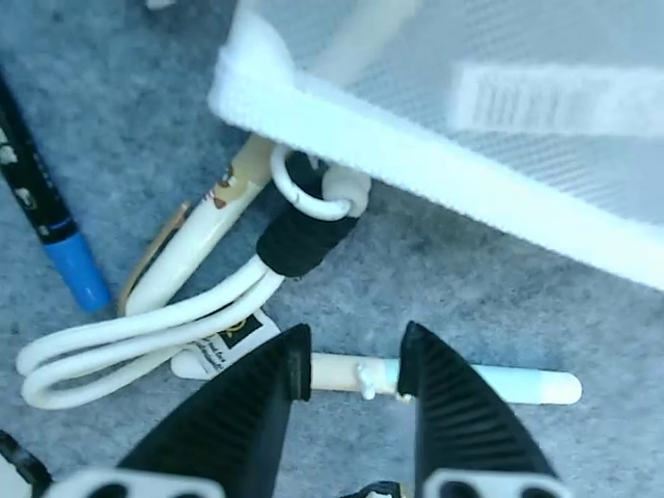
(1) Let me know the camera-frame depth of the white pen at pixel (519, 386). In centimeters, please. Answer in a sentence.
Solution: The camera sees the white pen at pixel (519, 386) at a depth of 16.5 cm.
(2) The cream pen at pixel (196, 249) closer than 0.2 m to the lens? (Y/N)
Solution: Y.
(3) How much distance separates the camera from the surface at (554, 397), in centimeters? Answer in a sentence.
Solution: The z-distance from the camera to the surface at (554, 397) is 16.7 cm.
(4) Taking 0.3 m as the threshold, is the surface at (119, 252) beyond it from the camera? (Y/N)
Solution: N.
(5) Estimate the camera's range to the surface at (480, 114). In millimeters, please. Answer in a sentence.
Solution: The camera is separated from the surface at (480, 114) by 119 mm.
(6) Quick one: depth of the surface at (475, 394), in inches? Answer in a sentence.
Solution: The distance between the lens and the surface at (475, 394) is 3.9 in.
